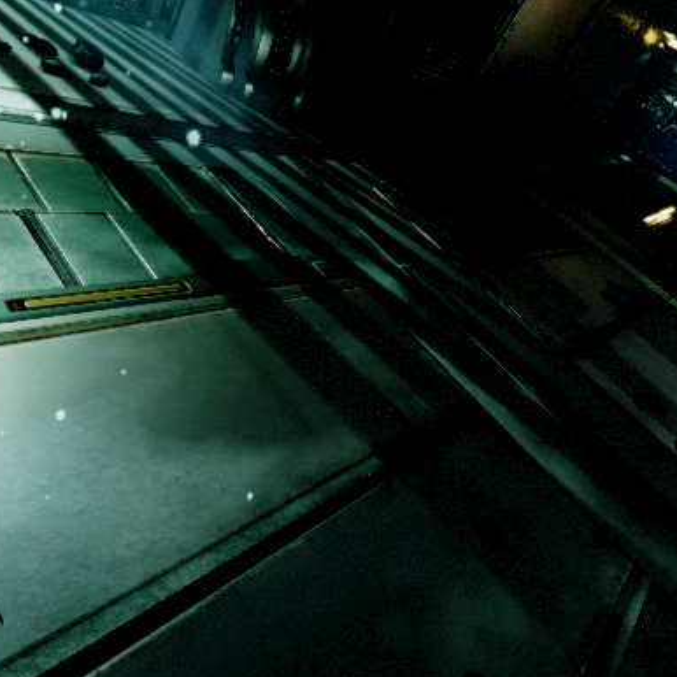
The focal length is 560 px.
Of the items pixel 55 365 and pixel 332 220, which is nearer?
pixel 55 365

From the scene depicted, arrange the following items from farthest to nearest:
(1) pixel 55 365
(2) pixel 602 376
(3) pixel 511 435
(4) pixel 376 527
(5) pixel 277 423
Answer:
1. (2) pixel 602 376
2. (3) pixel 511 435
3. (5) pixel 277 423
4. (4) pixel 376 527
5. (1) pixel 55 365

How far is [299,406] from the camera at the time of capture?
160 centimetres

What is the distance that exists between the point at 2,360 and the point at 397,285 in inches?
62.3

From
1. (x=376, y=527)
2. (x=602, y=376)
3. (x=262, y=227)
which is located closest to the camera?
(x=376, y=527)

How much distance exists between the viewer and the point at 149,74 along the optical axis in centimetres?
292

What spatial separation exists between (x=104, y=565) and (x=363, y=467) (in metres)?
0.68

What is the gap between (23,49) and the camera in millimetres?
2423

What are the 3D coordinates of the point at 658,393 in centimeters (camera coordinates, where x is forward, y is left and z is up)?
(298, -173, -29)

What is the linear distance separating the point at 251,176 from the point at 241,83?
1.04m

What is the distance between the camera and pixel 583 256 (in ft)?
14.6

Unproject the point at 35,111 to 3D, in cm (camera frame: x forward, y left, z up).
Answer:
(210, 114, 86)

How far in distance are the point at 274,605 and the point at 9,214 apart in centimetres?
128

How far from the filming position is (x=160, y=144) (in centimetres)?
238

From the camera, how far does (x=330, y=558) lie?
1300mm

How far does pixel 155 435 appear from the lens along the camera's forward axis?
1313mm

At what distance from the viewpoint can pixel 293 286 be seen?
2.04 metres

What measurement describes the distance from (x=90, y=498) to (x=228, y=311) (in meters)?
0.74

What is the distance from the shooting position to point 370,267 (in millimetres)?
2475

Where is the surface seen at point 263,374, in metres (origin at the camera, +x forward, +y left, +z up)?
(1.63, 0.21, -0.09)

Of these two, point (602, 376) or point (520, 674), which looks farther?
point (602, 376)

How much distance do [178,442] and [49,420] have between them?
265 mm

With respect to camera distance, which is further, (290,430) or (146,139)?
(146,139)
